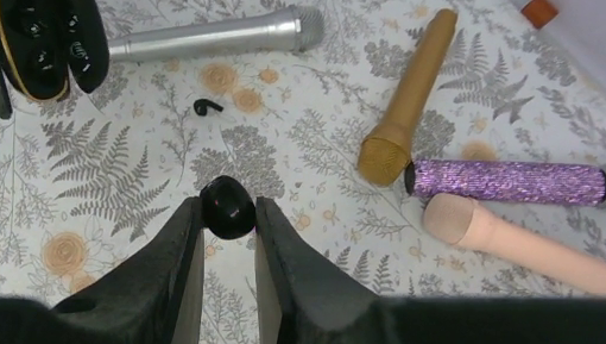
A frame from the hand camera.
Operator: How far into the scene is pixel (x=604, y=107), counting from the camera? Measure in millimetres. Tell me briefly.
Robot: The estimated depth of pixel (x=604, y=107) from the camera is 622 mm.
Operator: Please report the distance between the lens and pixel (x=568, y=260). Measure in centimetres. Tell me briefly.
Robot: The camera is separated from pixel (x=568, y=260) by 50.6 cm.
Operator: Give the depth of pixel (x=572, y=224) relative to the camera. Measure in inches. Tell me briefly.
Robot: Pixel (x=572, y=224) has a depth from the camera of 22.0 in.
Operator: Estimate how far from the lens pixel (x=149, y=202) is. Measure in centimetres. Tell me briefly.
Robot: From the viewpoint of this photo, pixel (x=149, y=202) is 48.6 cm away.
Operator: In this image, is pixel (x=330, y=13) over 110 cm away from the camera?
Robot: no
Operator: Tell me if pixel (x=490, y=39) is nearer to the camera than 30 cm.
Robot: no
